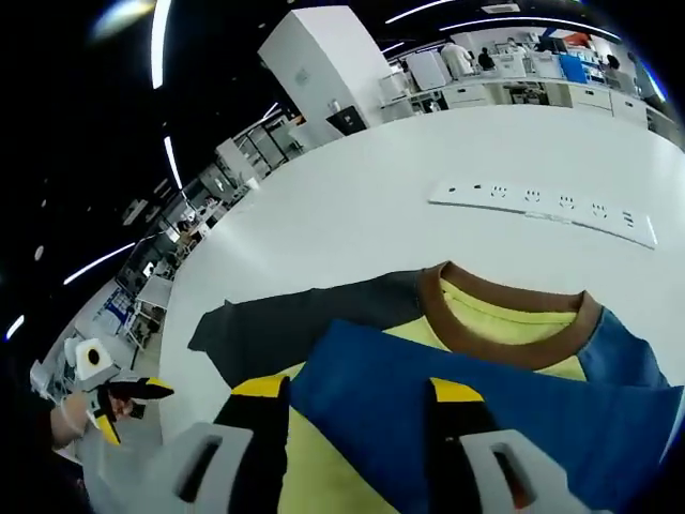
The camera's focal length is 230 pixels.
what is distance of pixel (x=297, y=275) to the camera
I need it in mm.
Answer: The depth is 298 mm.
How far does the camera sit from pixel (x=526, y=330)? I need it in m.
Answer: It's about 0.112 m away.
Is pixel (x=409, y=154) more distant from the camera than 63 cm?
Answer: no
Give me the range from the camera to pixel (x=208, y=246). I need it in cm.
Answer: It's roughly 90.4 cm from the lens.
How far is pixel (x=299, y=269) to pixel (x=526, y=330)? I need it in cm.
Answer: Straight line: 27.4 cm.
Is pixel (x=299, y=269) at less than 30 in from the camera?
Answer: yes
